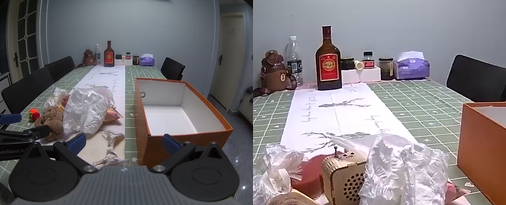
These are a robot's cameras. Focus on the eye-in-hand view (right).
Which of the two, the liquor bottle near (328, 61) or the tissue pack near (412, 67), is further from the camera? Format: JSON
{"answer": "tissue pack"}
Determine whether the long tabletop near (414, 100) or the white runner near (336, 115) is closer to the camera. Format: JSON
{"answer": "white runner"}
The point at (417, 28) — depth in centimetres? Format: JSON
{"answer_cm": 127.7}
